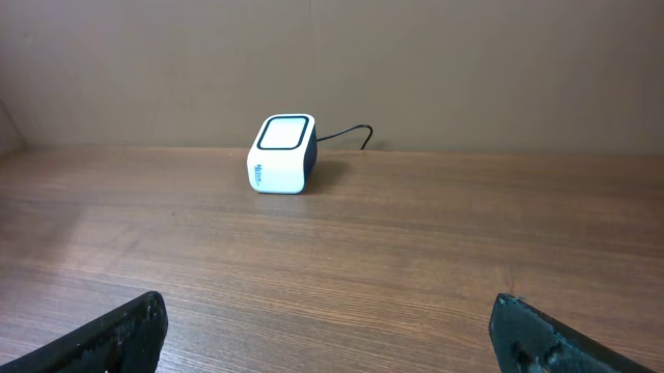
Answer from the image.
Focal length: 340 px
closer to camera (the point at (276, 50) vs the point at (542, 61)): the point at (542, 61)
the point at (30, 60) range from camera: 76.1 cm
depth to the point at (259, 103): 66.3 cm
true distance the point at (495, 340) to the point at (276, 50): 60.1 cm
